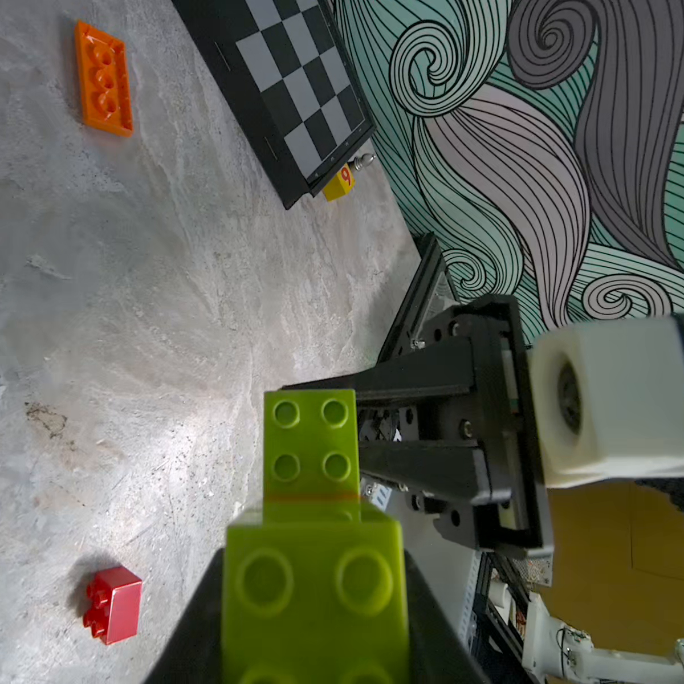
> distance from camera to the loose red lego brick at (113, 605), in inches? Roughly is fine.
9 inches
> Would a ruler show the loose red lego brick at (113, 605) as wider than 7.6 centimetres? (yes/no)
No
